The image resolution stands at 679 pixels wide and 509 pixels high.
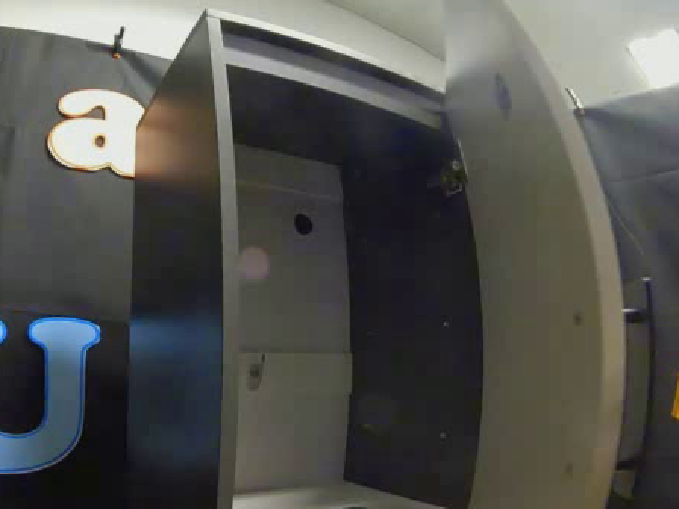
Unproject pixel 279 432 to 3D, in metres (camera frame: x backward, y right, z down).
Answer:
(-0.719, -0.080, 0.315)

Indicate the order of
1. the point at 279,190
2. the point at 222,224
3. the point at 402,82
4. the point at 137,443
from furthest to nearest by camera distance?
the point at 279,190
the point at 402,82
the point at 137,443
the point at 222,224

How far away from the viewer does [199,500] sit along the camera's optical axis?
1.184 ft

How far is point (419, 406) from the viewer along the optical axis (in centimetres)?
68.2

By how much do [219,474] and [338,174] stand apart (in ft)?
2.282

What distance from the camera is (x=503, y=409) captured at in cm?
55.7

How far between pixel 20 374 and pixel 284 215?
54.2 centimetres

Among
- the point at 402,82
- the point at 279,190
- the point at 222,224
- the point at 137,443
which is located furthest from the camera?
the point at 279,190

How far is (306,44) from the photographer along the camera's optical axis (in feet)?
1.858

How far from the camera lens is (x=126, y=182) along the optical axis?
2.992 feet

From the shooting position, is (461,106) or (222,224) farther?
(461,106)

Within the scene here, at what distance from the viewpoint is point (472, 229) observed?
0.650m

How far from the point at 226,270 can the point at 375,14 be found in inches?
86.34

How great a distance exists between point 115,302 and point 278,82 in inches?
20.97

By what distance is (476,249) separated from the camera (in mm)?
641

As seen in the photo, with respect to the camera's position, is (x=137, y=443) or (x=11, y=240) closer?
(x=137, y=443)

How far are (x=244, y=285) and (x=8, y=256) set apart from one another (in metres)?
0.413

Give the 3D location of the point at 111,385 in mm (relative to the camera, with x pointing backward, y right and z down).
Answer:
(-737, -385, 259)

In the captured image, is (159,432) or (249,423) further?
(249,423)

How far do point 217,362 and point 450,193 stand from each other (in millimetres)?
455

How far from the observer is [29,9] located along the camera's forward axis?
90.6cm

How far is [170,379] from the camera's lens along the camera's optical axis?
1.510 feet

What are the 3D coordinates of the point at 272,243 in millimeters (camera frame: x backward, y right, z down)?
(-794, -110, -20)
